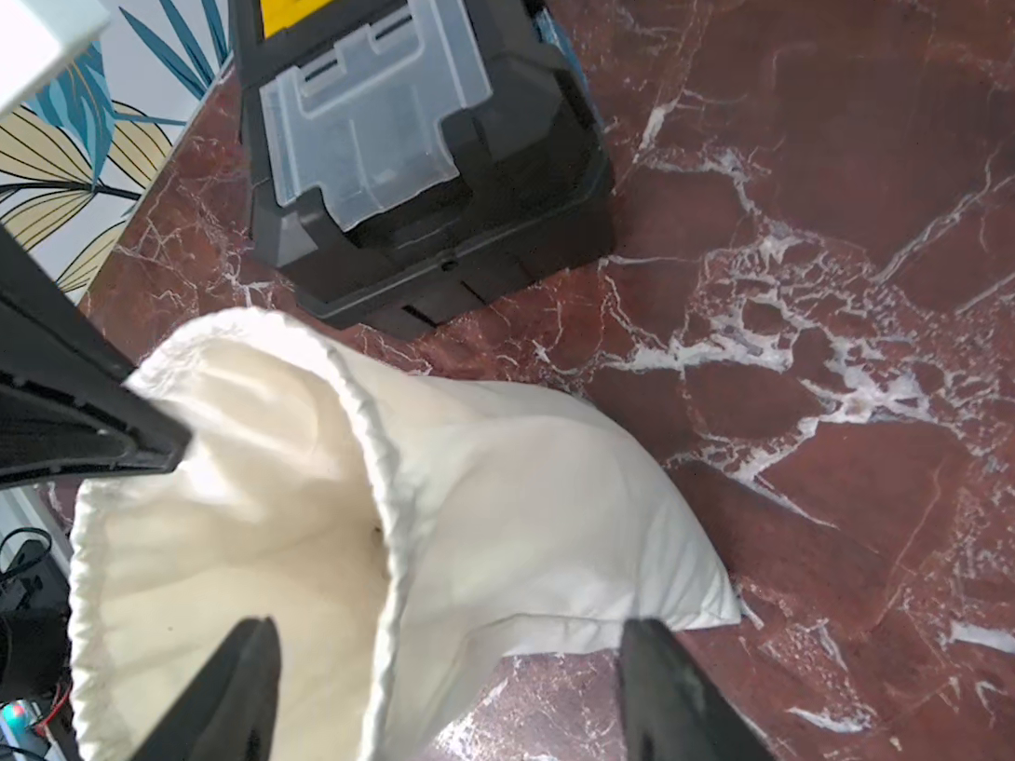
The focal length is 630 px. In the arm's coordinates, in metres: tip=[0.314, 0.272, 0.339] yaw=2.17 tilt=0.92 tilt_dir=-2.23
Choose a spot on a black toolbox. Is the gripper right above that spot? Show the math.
Black toolbox: at (415, 197)
Where the gripper would land: (609, 606)
Error right in the image ≈ -0.084 m
Error up in the image ≈ 0.180 m
Image right, in the arm's axes = (cos(yaw), sin(yaw)) = (cos(2.17), sin(2.17)) = (-0.564, 0.826)
Image up, in the arm's axes = (-sin(yaw), cos(yaw)) = (-0.826, -0.564)
Move = error right × image right + error up × image up = -0.084 × (-0.564, 0.826) + 0.180 × (-0.826, -0.564) = (-0.101, -0.171) m
Target = tip + move = (0.314, 0.272) + (-0.101, -0.171) = (0.213, 0.101) m
Distance to move = √((-0.101)² + (-0.171)²) = 0.199 m
Lined up (within 0.02 m)? 0.199 ≥ 0.02, so no
